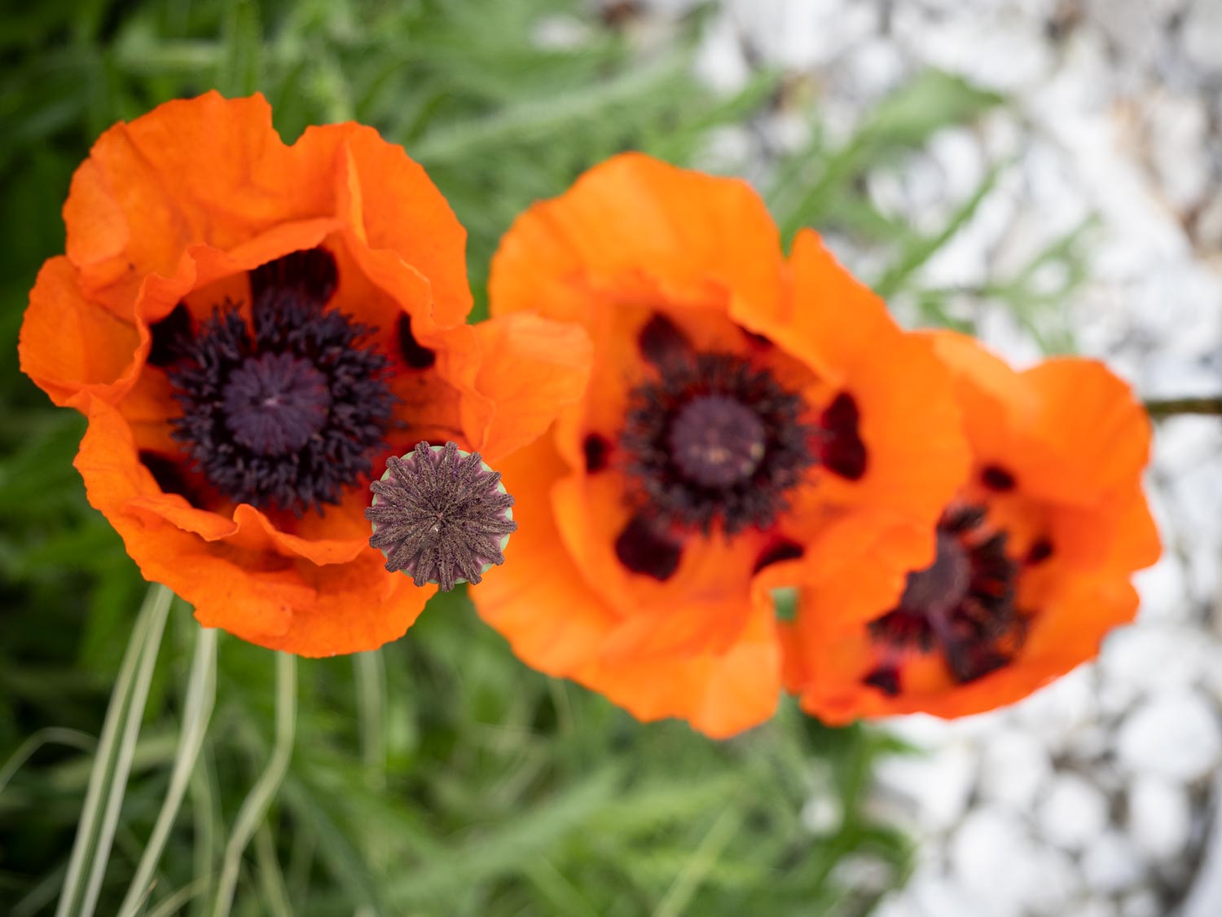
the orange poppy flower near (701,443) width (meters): 0.12
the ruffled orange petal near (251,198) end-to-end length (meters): 0.07
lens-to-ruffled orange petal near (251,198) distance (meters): 0.29
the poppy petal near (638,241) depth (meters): 0.34
